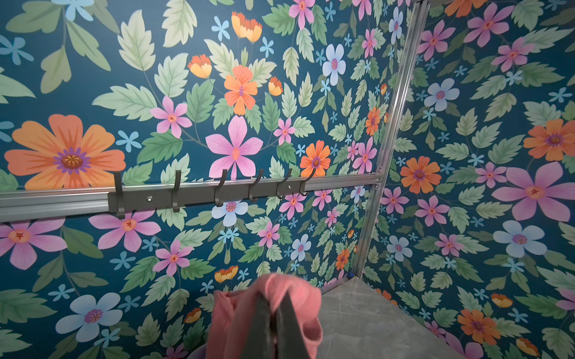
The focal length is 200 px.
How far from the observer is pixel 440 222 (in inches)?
25.39

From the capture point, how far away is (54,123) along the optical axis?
10.46 inches

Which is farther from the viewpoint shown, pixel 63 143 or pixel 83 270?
pixel 83 270

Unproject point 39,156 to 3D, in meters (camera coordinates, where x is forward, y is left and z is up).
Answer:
(0.266, 0.316, 0.032)

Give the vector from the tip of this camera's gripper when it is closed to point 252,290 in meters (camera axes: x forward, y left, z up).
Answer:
(0.000, 0.011, 0.003)

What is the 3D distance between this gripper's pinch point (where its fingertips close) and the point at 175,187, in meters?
0.282

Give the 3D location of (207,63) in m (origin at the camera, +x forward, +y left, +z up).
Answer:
(0.348, 0.118, 0.192)

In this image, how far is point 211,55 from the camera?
0.346 metres

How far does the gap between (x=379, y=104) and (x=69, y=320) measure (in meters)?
0.904

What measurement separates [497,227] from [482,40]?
1.564ft

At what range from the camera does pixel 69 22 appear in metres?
0.248

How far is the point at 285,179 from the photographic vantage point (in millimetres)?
452

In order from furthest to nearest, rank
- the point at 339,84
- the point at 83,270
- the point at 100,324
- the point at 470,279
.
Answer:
the point at 470,279 > the point at 339,84 > the point at 100,324 > the point at 83,270

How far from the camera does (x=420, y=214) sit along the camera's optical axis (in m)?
0.686

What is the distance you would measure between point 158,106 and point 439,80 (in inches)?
30.97

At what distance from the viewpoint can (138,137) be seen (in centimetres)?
32.3

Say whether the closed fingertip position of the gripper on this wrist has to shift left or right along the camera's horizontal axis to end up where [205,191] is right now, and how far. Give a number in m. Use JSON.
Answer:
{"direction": "left", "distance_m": 0.131}

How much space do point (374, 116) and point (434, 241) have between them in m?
0.437

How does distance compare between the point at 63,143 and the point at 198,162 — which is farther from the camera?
the point at 198,162

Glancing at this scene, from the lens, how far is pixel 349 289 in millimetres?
754

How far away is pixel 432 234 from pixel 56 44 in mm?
951

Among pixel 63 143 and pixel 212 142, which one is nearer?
pixel 63 143

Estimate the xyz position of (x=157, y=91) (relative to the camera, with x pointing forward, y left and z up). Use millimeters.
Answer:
(319, 189, 134)

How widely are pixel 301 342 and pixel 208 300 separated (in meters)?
0.514

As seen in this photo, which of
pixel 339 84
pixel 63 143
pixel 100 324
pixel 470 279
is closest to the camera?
pixel 63 143

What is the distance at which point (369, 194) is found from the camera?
801 mm

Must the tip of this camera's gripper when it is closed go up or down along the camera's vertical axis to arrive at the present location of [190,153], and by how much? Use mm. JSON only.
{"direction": "up", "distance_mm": 101}
